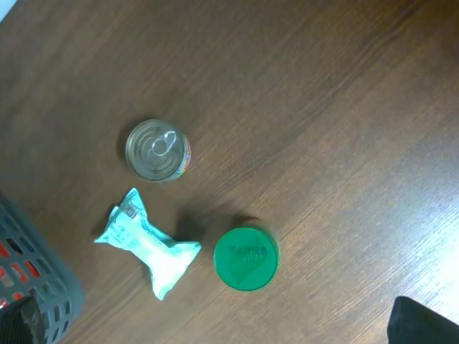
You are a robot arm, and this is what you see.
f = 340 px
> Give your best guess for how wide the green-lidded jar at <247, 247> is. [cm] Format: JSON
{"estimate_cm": 6.5}
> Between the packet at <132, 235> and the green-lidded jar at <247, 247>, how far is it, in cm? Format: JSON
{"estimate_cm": 15.0}
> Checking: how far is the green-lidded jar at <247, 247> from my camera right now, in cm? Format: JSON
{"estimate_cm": 34.6}
